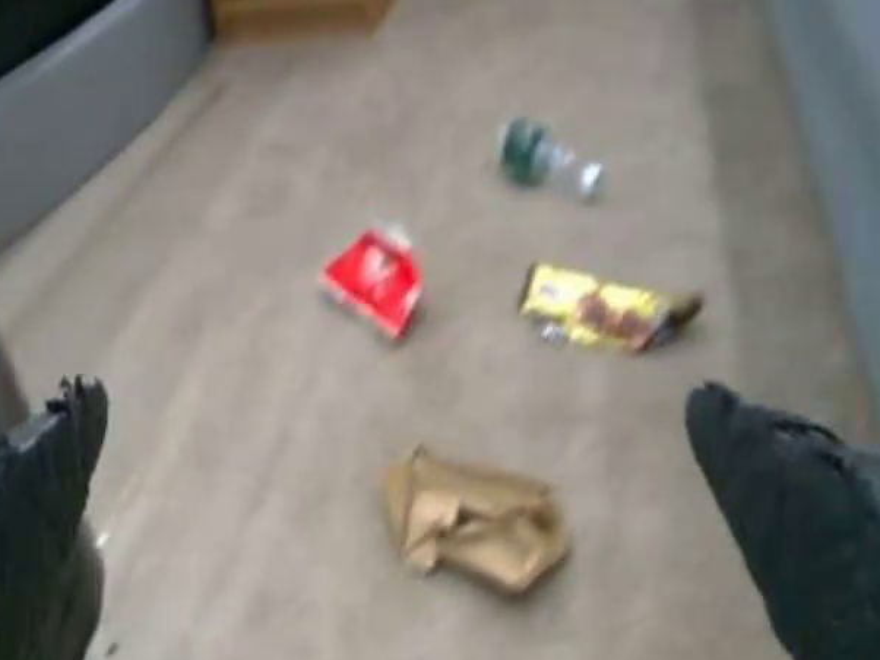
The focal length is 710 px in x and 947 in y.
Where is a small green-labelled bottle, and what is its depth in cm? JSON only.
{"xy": [534, 158], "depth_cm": 104.8}
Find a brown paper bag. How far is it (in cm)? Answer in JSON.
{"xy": [490, 523], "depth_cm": 63.0}
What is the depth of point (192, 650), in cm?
65.1
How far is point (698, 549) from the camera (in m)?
0.630
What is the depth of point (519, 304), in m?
0.894
